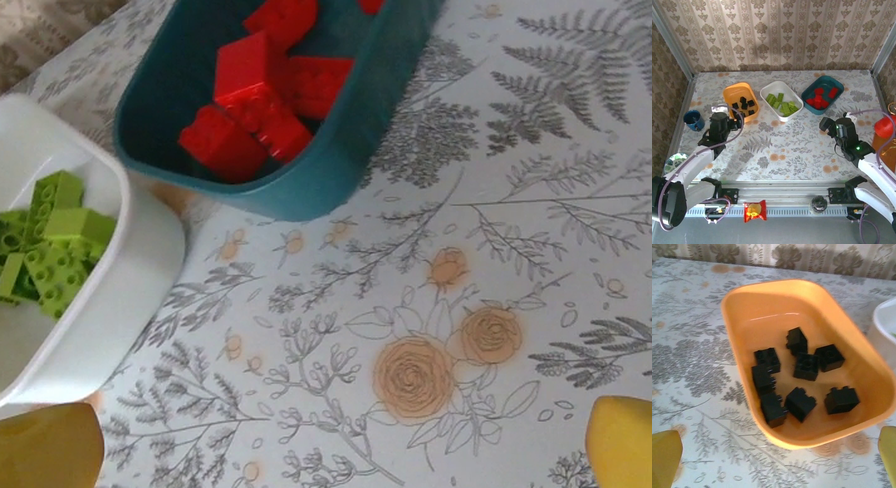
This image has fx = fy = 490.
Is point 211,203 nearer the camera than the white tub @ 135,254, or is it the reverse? the white tub @ 135,254
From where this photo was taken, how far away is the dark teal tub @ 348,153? around 24.9 cm
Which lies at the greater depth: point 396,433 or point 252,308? point 252,308
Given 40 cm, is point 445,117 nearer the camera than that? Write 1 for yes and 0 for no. 1
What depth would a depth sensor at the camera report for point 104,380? around 30.6 cm
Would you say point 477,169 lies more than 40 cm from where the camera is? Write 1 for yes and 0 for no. 0
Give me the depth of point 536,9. around 27.3 cm
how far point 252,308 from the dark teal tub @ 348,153 around 10.7 cm
